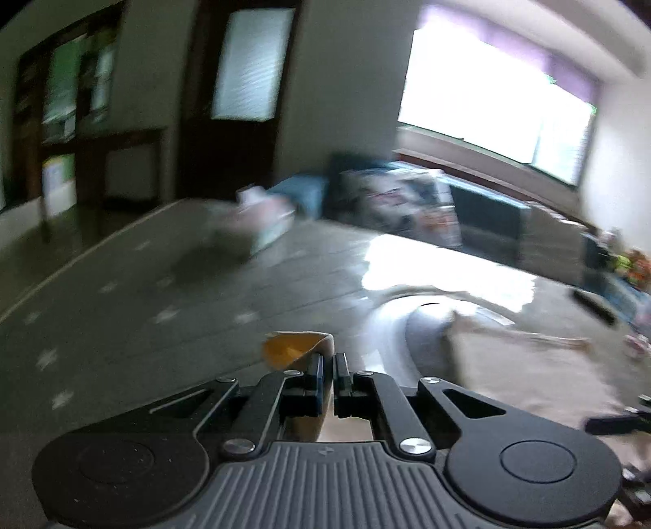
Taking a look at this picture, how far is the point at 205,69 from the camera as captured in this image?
177.8cm

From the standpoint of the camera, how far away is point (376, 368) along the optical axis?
29.4 cm

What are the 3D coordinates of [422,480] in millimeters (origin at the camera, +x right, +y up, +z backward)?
(19, -40, -51)

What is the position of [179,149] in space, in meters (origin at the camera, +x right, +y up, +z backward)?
(-1.146, 1.053, -1.967)

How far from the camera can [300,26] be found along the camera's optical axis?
4.740ft

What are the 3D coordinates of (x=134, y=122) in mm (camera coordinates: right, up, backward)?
(-1553, 1319, -1801)

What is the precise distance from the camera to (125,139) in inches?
62.85

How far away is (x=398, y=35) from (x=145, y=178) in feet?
7.10

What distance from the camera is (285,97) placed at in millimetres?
1718

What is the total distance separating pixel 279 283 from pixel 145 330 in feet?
0.61

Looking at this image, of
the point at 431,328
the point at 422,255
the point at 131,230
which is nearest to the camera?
the point at 431,328

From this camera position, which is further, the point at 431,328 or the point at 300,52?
the point at 300,52

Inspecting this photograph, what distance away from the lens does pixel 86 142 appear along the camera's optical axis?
1381 mm

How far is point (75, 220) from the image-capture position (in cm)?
198.1

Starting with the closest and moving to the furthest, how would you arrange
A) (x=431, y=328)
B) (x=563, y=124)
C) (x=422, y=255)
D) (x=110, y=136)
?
(x=431, y=328) < (x=422, y=255) < (x=110, y=136) < (x=563, y=124)

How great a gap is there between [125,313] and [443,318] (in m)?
0.40

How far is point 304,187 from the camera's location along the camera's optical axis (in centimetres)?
143.9

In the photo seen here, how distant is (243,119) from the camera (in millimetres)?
1956

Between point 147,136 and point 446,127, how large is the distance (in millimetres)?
2481

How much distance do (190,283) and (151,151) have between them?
2.24 meters

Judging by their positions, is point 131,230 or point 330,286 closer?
point 330,286

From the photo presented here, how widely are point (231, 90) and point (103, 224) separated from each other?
4.955ft
